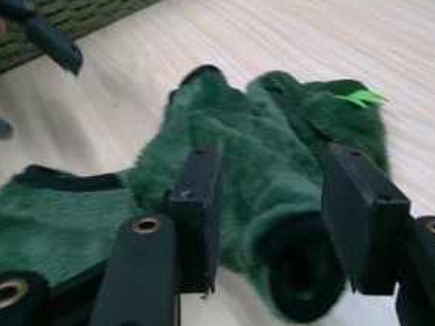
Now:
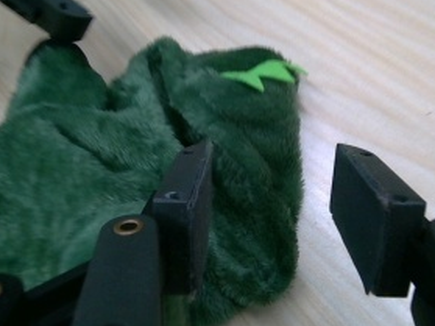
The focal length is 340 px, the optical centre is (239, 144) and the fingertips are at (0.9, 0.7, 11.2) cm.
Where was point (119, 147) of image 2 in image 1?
[269, 140]
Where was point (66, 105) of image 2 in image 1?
[226, 110]
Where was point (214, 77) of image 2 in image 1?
[331, 96]
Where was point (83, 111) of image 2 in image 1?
[240, 115]
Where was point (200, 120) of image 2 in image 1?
[326, 125]
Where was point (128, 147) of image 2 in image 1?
[274, 141]
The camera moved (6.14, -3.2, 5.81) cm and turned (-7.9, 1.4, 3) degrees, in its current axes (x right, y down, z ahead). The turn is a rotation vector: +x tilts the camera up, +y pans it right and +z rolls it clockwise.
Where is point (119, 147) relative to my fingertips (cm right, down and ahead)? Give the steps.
Same point in image 1: (269, 140)
Lens distortion: small
Corrected for the turn = (269, 140) rotated by (7.9, -1.4, -3) degrees = (259, 91)
Shift in x = 259 - 119 = 140 px
Pixels from centre = 259 - 239 = 20 px
Depth = (focal length · move right - pixels from centre · move ahead) / shift = (340 · 6.14 - 20 · 5.81) / 140 = (2087.6 - 116.2) / 140 = 1971.4 / 140 = 14.1 cm
Right of the camera = (x - centre x) · depth / focal length = (119 - 239) · 14.1 / 340 = -5.0 cm
Down from the camera = (y - centre y) · depth / focal length = (147 - 144) · 14.1 / 340 = 0.1 cm
From the fingertips = (right, down, depth) - fingertips = (-5.0, 0.1, 14.1) - (0.9, 0.7, 11.2) = (-5.9, -0.6, 2.9) cm
Between the fingers? no
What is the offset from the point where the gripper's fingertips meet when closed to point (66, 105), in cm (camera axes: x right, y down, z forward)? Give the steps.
Same point in image 1: (226, 110)
Lens distortion: small
Corrected for the turn = (226, 110) rotated by (7.9, -1.4, -3) degrees = (214, 63)
Shift in x = 214 - 66 = 148 px
Pixels from centre = 214 - 239 = -25 px
Depth = (focal length · move right - pixels from centre · move ahead) / shift = (340 · 6.14 - (-25) · 5.81) / 148 = (2087.6 - (-145.25)) / 148 = 2232.85 / 148 = 15.1 cm
Right of the camera = (x - centre x) · depth / focal length = (66 - 239) · 15.1 / 340 = -7.7 cm
Down from the camera = (y - centre y) · depth / focal length = (105 - 144) · 15.1 / 340 = -1.7 cm
From the fingertips = (right, down, depth) - fingertips = (-7.7, -1.7, 15.1) - (0.9, 0.7, 11.2) = (-8.6, -2.4, 3.9) cm
Between the fingers? no
